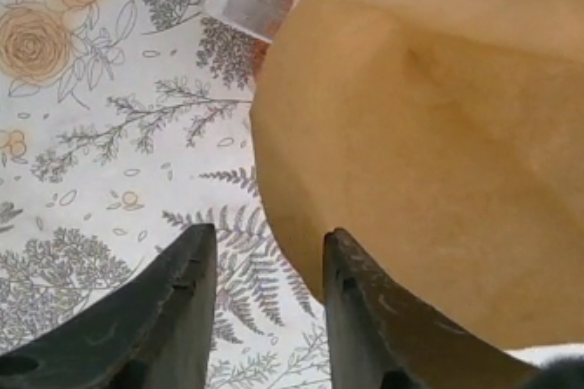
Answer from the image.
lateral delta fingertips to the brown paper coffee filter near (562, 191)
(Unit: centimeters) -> Right by 7.5 cm.
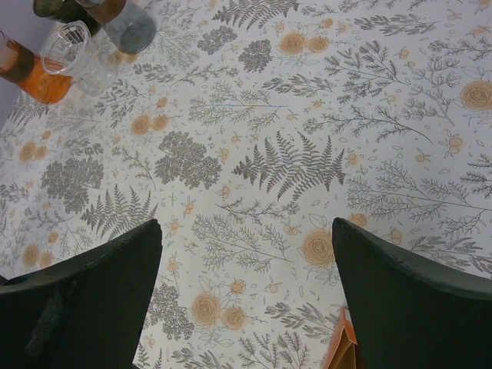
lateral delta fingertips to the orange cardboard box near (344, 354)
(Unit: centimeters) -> Right by 7.7 cm.
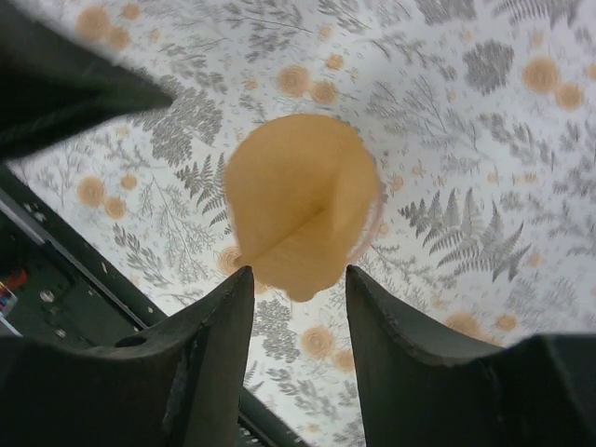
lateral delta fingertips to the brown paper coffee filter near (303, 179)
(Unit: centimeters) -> Right by 0.3 cm.
